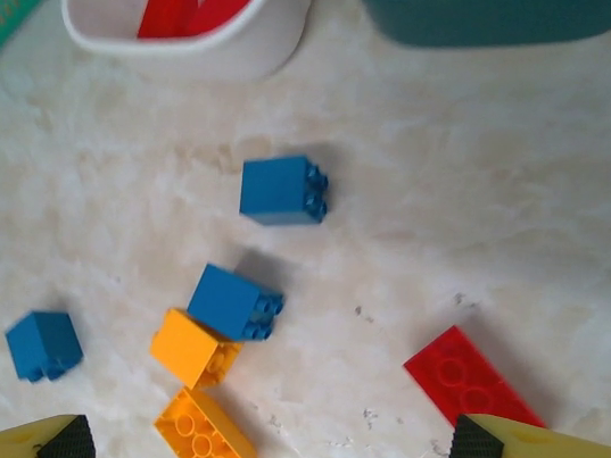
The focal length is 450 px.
Q1. Were the photo printed and hung upside down on a wall, which of the small blue plastic brick at (282, 189) or the red lego at (459, 380) would be seen nearer the ceiling?
A1. the red lego

Q2. After spinning the image half a turn, is the red lego at (459, 380) on the left-hand side?
A2. yes

Q3. Is nudging the red lego at (459, 380) to the left in the camera frame the way to close the gap between it and the gripper?
A3. yes

